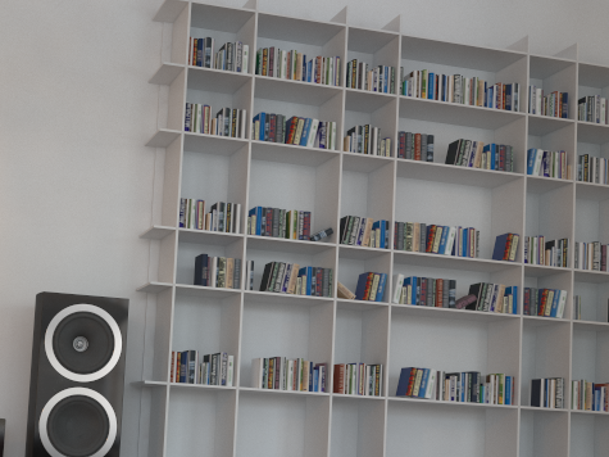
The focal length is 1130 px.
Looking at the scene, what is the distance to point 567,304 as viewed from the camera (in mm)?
4271

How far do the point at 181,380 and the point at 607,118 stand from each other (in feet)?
6.35

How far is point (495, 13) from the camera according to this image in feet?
15.1

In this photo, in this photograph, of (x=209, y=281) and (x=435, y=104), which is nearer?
(x=209, y=281)

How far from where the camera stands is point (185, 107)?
3839 mm

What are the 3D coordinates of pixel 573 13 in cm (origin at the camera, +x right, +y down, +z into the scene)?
(106, -84, 472)

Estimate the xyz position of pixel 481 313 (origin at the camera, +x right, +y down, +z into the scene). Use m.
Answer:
(0.63, 0.31, 4.12)

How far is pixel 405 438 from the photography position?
4183mm

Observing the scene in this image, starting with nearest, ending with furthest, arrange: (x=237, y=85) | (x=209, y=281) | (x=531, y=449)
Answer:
(x=209, y=281) < (x=237, y=85) < (x=531, y=449)

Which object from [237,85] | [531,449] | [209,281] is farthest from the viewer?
[531,449]

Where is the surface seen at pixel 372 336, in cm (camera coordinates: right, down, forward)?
(24, 39, 409)

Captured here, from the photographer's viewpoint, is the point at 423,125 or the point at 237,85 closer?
the point at 237,85

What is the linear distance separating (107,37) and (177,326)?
1046 millimetres

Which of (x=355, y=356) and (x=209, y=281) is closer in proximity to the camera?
(x=209, y=281)

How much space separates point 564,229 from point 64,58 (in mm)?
1935

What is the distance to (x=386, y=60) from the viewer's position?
4252mm

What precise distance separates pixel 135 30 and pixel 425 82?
3.46 feet

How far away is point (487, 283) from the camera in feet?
14.4

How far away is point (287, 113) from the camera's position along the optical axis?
166 inches

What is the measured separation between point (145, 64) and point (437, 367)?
1.54 metres

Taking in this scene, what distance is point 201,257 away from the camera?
380cm

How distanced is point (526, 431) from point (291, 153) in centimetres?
140

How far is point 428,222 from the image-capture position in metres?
4.35
